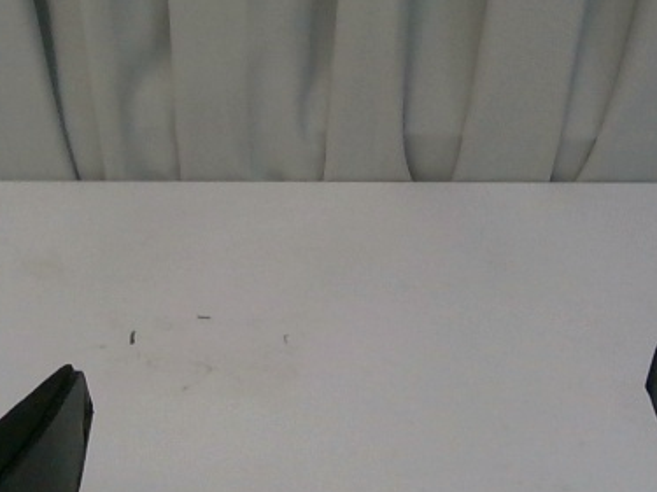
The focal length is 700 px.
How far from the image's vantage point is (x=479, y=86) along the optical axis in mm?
605

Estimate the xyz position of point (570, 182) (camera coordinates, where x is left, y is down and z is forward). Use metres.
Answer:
(-0.239, -0.063, 0.704)

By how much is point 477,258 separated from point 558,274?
0.065m

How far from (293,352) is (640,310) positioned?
0.879 ft

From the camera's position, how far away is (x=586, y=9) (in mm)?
571

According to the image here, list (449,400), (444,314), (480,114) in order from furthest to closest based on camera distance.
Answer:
(480,114) → (444,314) → (449,400)

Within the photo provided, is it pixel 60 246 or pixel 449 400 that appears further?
pixel 60 246

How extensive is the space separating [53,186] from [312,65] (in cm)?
28.5

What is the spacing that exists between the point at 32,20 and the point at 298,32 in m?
0.225

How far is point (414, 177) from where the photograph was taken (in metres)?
0.667

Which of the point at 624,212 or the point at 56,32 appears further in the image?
the point at 624,212

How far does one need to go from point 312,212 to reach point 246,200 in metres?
0.067

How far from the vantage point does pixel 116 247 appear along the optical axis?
588 millimetres

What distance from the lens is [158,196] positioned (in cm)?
66.3

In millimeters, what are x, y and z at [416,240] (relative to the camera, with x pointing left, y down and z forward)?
(-76, -5, 620)

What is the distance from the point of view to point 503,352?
498mm

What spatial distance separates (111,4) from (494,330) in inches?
15.57

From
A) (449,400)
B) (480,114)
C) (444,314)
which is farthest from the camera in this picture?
(480,114)

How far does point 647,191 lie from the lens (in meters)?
0.699

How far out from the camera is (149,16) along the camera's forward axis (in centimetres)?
57.7

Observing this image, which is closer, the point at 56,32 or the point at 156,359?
the point at 156,359

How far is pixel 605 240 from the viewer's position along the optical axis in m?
0.631

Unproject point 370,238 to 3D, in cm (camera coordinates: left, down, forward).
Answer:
(-3.6, -0.7, 61.9)
